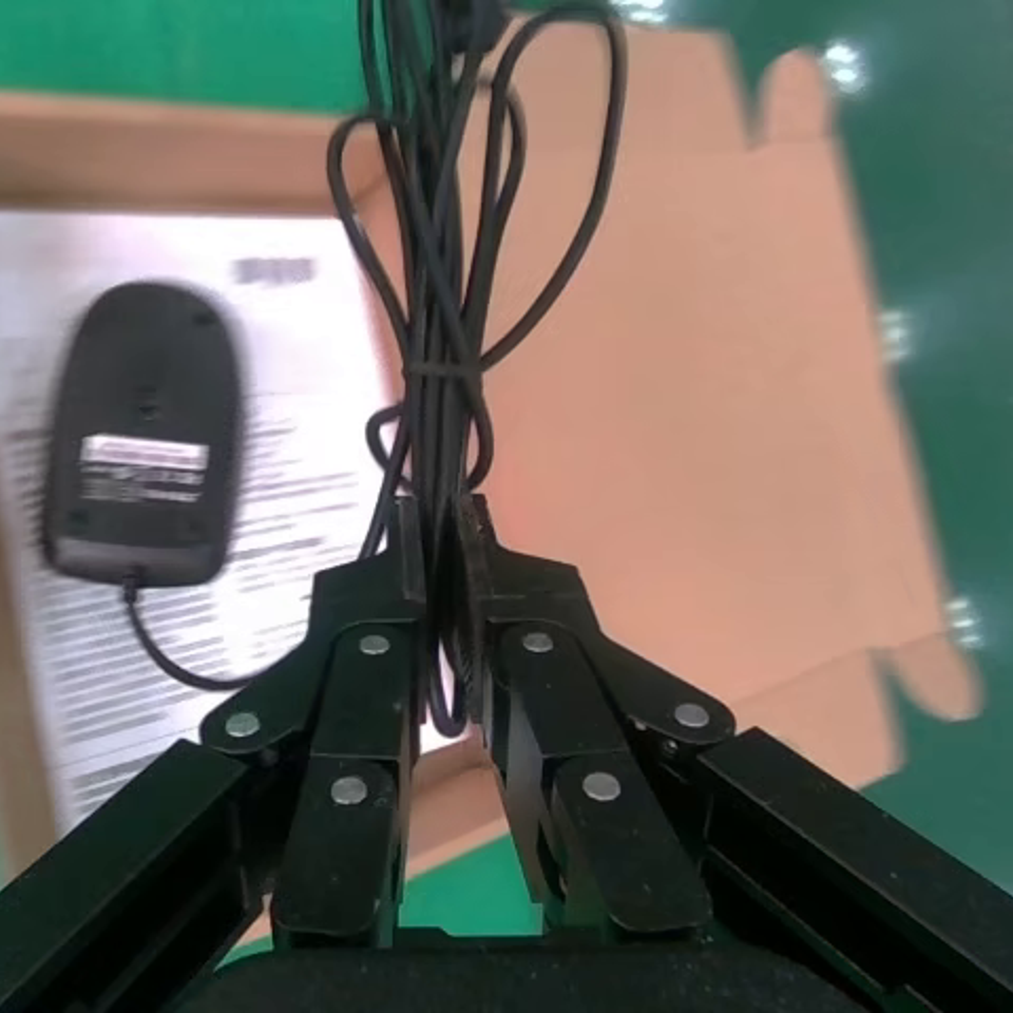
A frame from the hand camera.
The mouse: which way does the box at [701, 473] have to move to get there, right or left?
left
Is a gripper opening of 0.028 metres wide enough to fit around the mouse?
no
